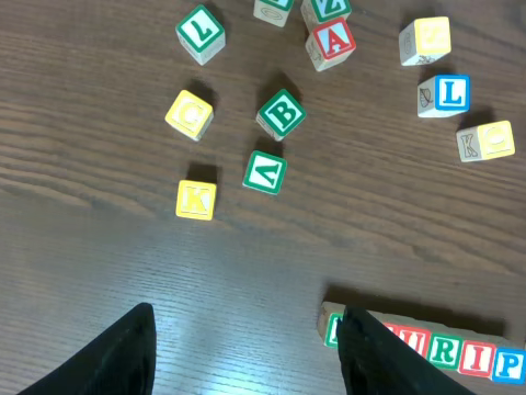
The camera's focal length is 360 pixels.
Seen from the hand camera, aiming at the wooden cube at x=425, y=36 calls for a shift up.
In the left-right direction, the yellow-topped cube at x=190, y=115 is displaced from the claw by 1.7 inches left.
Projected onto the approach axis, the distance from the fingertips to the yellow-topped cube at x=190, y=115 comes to 8.7 inches.
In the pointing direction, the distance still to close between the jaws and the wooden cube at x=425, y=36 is 10.1 inches.
